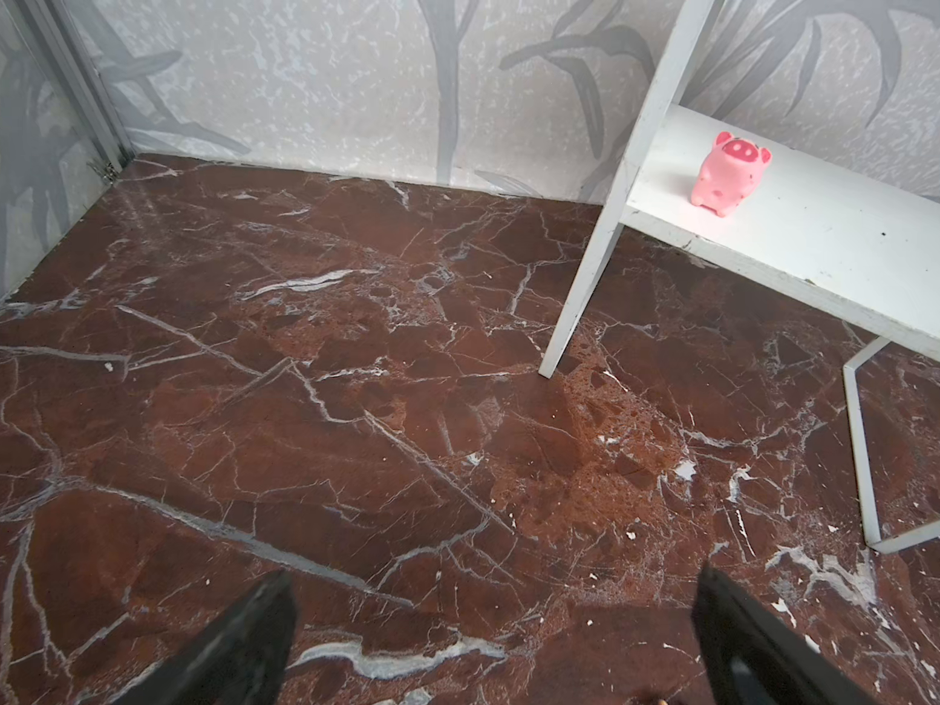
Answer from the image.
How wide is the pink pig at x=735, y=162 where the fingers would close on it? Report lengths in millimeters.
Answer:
around 31 millimeters
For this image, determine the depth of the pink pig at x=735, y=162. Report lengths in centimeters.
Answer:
around 21.5 centimeters
